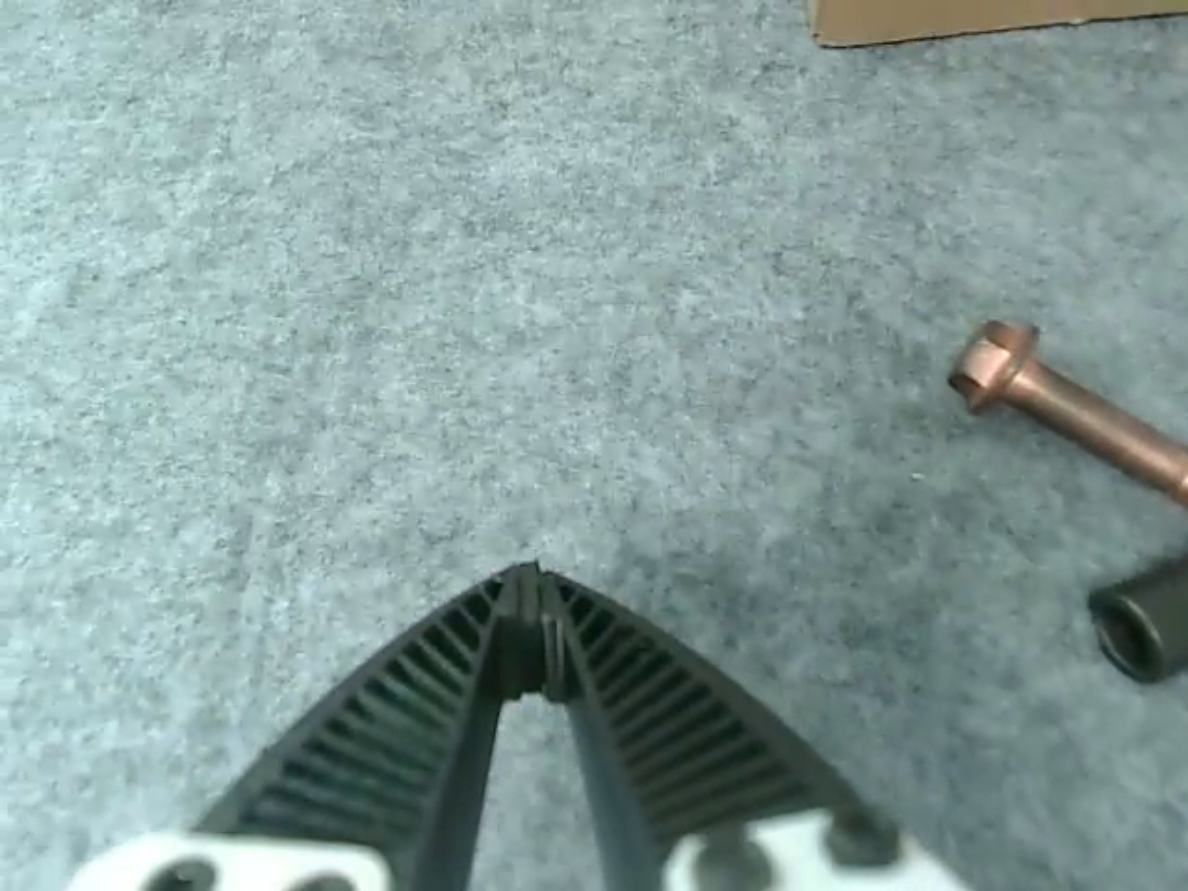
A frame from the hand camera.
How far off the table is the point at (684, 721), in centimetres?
Its height is 6.8 cm.
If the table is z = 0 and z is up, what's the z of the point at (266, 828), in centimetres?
Its height is 8.3 cm.
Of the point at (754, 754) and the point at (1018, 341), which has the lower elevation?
The point at (1018, 341) is lower.
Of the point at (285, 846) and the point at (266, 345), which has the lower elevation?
The point at (266, 345) is lower.
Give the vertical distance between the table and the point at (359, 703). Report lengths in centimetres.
It's 6.9 cm up.
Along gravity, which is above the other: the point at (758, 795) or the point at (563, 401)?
It's the point at (758, 795).
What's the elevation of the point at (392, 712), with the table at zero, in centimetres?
It's 6.9 cm up.
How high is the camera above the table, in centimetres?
It's 16.6 cm up.
